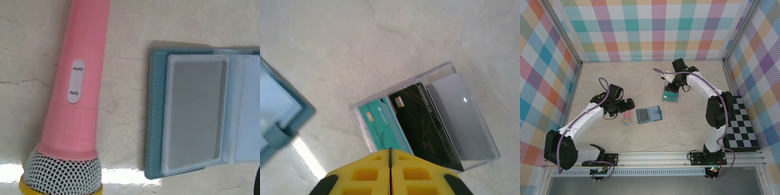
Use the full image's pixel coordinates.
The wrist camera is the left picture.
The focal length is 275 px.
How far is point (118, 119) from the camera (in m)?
0.210
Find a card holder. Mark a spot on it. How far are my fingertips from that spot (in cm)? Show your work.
Where the fingertips would meet: at (120, 180), depth: about 9.3 cm
Card holder: at (259, 107), depth: about 23.8 cm
Forward = object depth - fingertip depth = 23.8 - 9.3 = 14.5 cm
Right of the fingertips: about 12.2 cm
Down from the fingertips: about -0.8 cm
Total distance = sqrt(forward^2 + right^2 + down^2) = sqrt(14.5^2 + 12.2^2 + (-0.8)^2) = 19.0 cm
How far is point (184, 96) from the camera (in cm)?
21.1
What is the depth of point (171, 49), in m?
0.205
